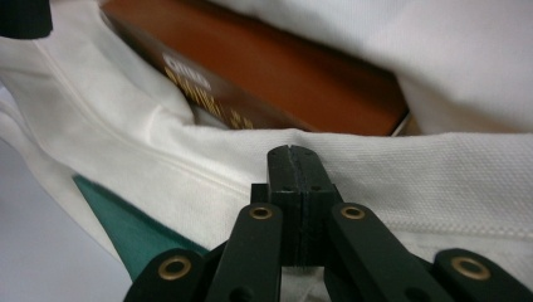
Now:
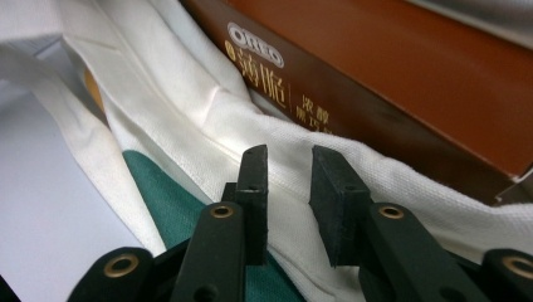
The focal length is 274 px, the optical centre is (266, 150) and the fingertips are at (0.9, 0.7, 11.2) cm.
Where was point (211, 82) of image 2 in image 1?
[152, 104]
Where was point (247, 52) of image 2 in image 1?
[182, 77]
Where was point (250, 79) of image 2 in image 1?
[192, 98]
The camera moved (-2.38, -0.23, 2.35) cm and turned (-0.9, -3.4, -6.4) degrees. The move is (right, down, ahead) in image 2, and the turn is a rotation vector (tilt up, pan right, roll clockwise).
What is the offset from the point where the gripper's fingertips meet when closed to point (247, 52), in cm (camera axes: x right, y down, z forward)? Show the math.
Same point in image 1: (182, 77)
Lens distortion: small
With the camera's turn undone = (182, 77) rotated by (0.9, 3.4, 6.4) degrees = (208, 66)
Parallax in x = 208 - 247 = -39 px
Pixels from centre = 208 - 266 = -58 px
Depth = (focal length * move right - pixels from centre * move ahead) / parallax = (274 * (-2.38) - (-58) * 2.35) / (-39) = (-652.12 - (-136.3)) / (-39) = -515.82 / (-39) = 13.2 cm
Right of the camera = (x - centre x) * depth / focal length = (247 - 266) * 13.2 / 274 = -0.9 cm
Down from the camera = (y - centre y) * depth / focal length = (52 - 150) * 13.2 / 274 = -4.7 cm
Offset = (right, down, depth) - fingertips = (-0.9, -4.7, 13.2) - (0.9, 0.7, 11.2) = (-1.8, -5.4, 2.0) cm
Would the fingertips close on that exact spot? no
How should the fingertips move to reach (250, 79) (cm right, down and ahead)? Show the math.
Same point in image 1: (192, 98)
Lens distortion: small
With the camera's turn undone = (192, 98) rotated by (0.9, 3.4, 6.4) degrees = (215, 87)
Parallax in x = 215 - 250 = -35 px
Pixels from centre = 215 - 266 = -51 px
Depth = (focal length * move right - pixels from centre * move ahead) / parallax = (274 * (-2.38) - (-51) * 2.35) / (-35) = (-652.12 - (-119.85)) / (-35) = -532.27 / (-35) = 15.2 cm
Right of the camera = (x - centre x) * depth / focal length = (250 - 266) * 15.2 / 274 = -0.9 cm
Down from the camera = (y - centre y) * depth / focal length = (79 - 150) * 15.2 / 274 = -3.9 cm
Offset = (right, down, depth) - fingertips = (-0.9, -3.9, 15.2) - (0.9, 0.7, 11.2) = (-1.8, -4.6, 4.0) cm
Would the fingertips close on that exact spot? no
